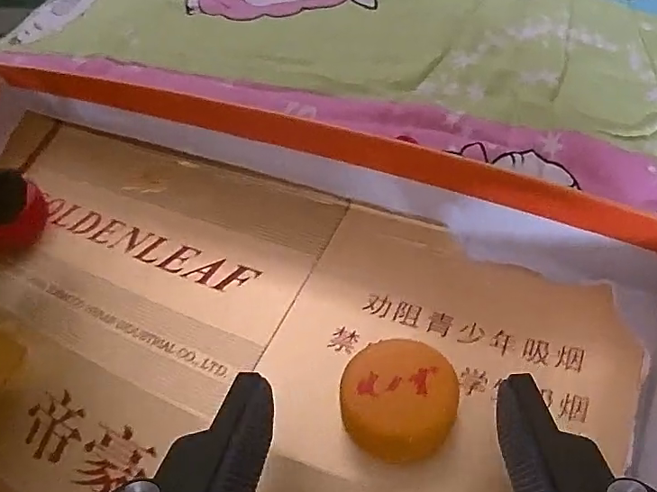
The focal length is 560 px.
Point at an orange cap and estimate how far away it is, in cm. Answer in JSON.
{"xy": [396, 387], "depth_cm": 13.2}
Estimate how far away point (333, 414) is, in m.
0.14
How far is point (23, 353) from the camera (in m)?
0.15
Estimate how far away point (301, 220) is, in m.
0.18
